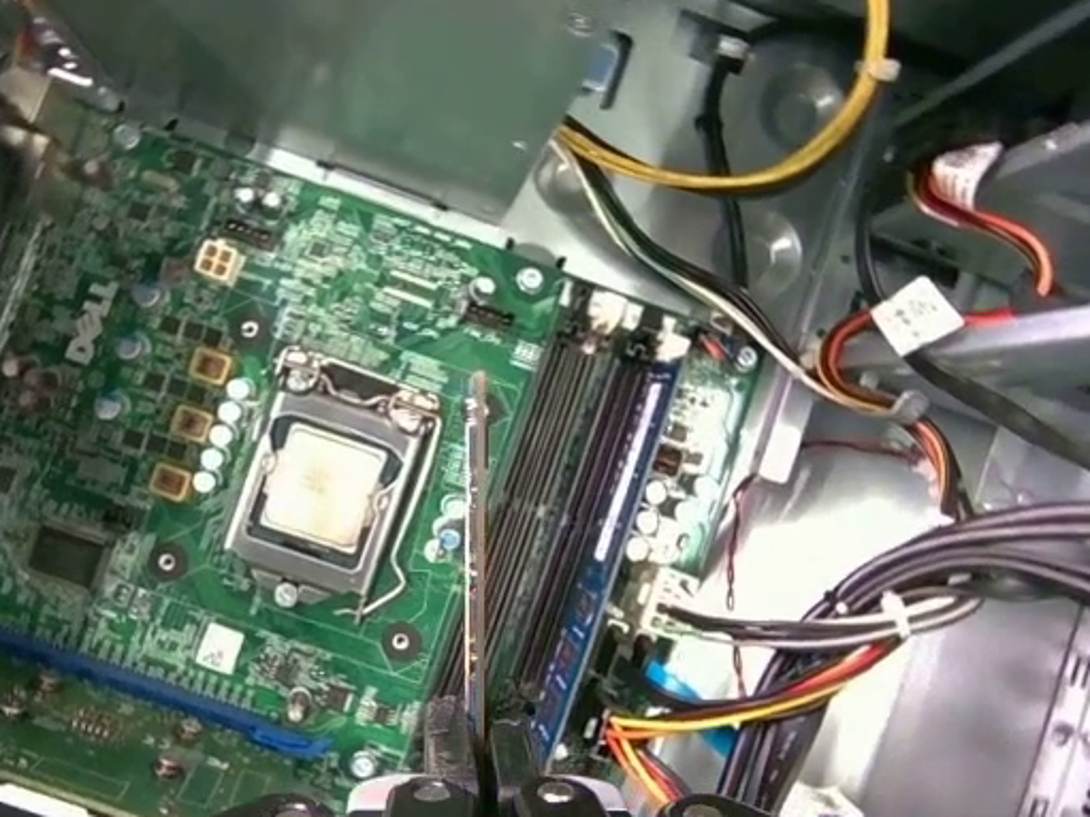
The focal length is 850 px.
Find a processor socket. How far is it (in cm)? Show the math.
Location: (331, 489)
Opposite edges: (300, 589), (365, 372)
Apparent size = √((365 − 300)² + (589 − 372)²) = 227 px
Actual size ≈ 6.9 cm
Depth = focal length × actual size ÷ apparent size = 850 × 6.9 ÷ 227 = 25.8 cm
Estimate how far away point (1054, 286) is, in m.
0.196
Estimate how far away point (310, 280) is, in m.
0.262
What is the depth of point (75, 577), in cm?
25.5
